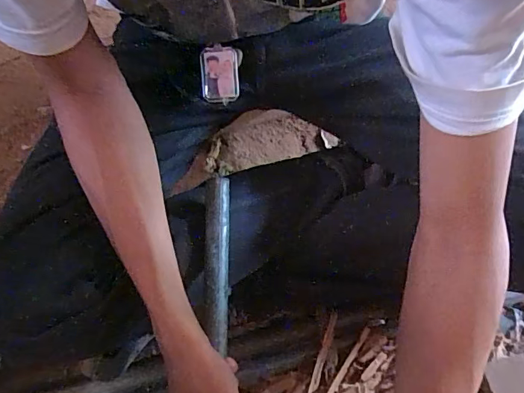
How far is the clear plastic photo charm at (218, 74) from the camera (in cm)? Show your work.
Opposite edges: (220, 45), (220, 103)
Physical span ≈ 6.4 cm
Span in pixels = 103 − 45 = 58 px
Focal length ≈ 440 px
Depth = focal length × physical span / span in pixels = 440 × 6.4 / 58 = 48.6 cm
